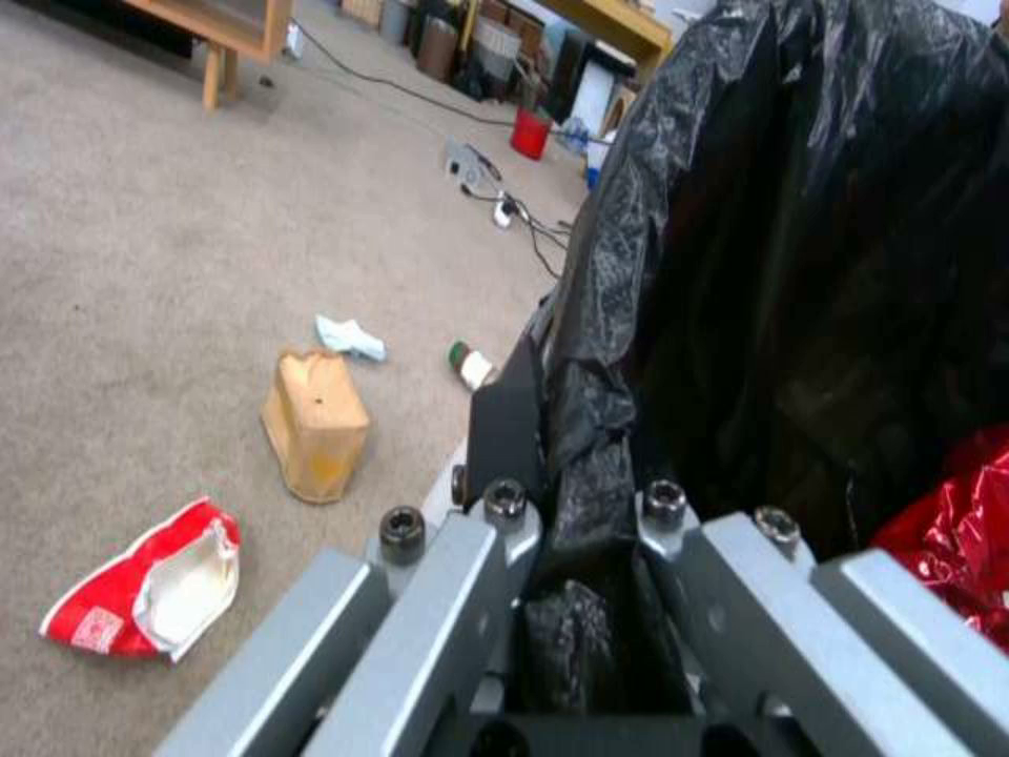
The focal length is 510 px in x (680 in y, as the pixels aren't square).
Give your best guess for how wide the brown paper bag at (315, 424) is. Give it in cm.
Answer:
approximately 12.9 cm
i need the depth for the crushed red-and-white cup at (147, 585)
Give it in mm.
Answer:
approximately 446 mm
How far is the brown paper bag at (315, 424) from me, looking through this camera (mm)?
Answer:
approximately 640 mm
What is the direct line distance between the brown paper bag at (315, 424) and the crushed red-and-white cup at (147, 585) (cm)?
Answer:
approximately 22.9 cm
